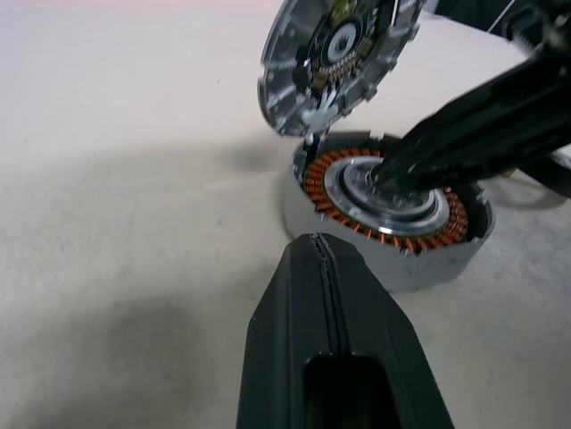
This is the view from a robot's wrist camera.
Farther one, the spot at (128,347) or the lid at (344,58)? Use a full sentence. Ranking the spot at (128,347) and the lid at (344,58) by depth, the farther comes out as the lid at (344,58).
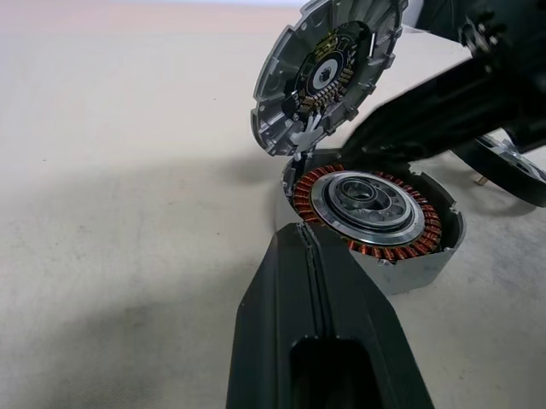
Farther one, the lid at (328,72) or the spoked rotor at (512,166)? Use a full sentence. Ranking the lid at (328,72) and the spoked rotor at (512,166) by depth, the farther comes out as the spoked rotor.
